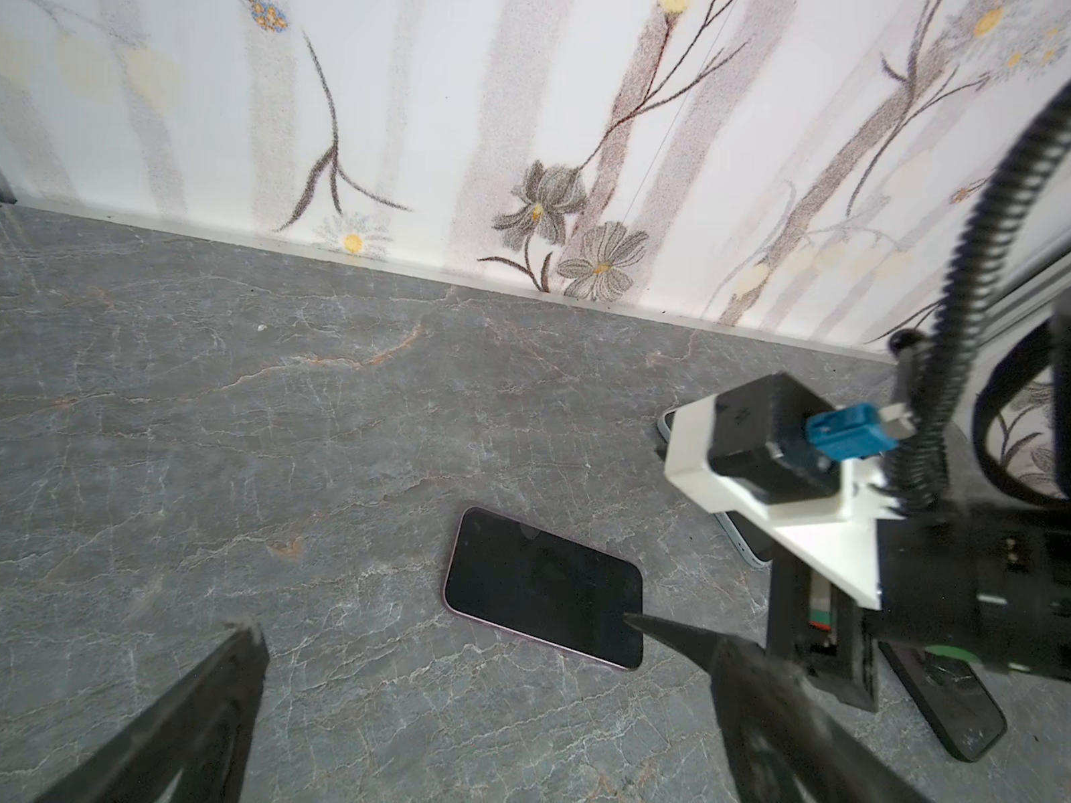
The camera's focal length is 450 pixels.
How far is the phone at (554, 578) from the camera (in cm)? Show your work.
Actual span ≈ 7.1 cm
Endpoints: (534, 639), (568, 539)
Span in the image = sqrt((568 - 534)^2 + (639 - 539)^2) = 106 px
Distance from the camera = focal length * actual span / span in the image = 450 * 7.1 / 106 = 30.1 cm
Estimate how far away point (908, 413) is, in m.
0.128
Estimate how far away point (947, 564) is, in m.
0.163
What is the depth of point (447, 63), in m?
0.374
